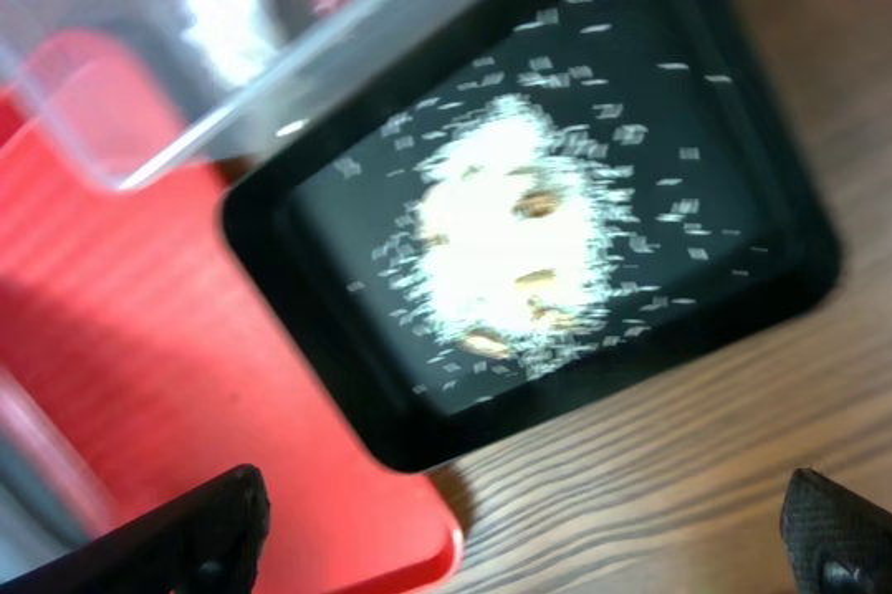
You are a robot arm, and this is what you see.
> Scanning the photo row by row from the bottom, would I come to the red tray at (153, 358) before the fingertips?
No.
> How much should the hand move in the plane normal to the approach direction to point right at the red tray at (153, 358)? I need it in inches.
It's 10.3 inches left and 4.9 inches down in the gripper's frame.
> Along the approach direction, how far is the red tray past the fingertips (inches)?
About 9.8 inches.
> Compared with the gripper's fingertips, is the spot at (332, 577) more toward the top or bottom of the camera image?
The spot at (332, 577) is closer to the bottom edge than the gripper's fingertips.
